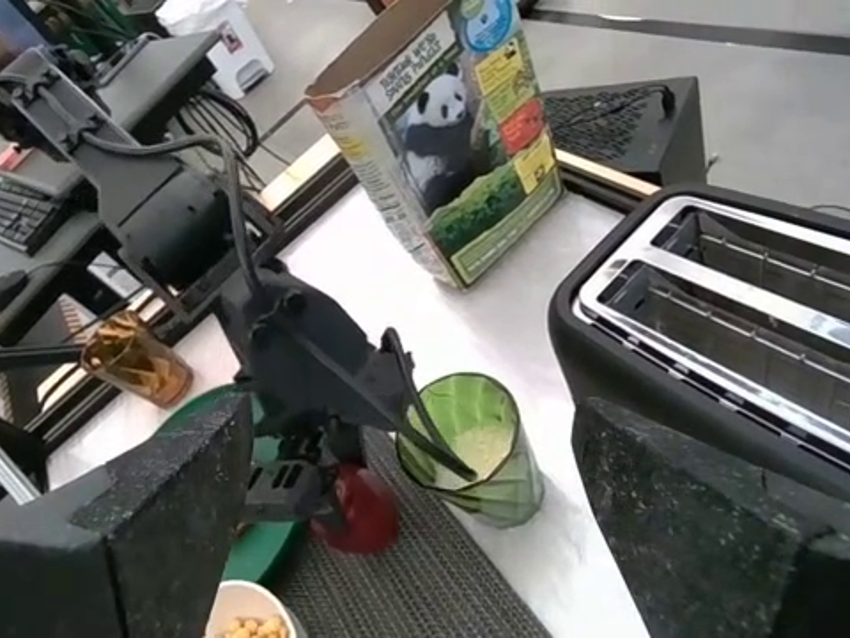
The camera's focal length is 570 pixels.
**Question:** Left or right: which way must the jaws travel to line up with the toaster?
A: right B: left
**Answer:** A

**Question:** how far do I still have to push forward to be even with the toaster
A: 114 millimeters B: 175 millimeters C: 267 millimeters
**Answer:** B

